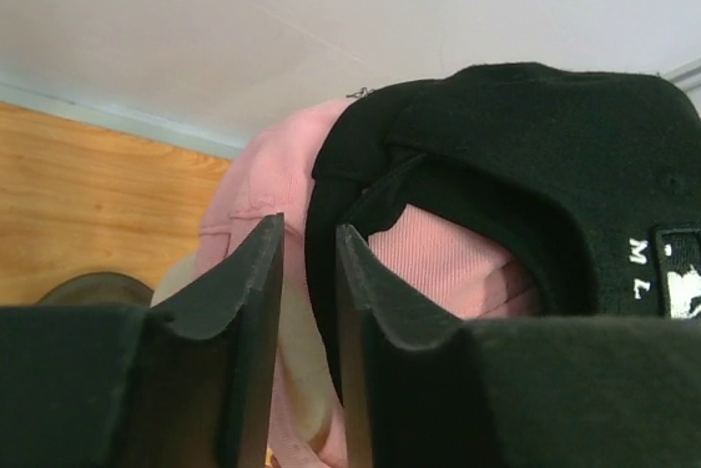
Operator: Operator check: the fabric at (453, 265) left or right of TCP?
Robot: Right
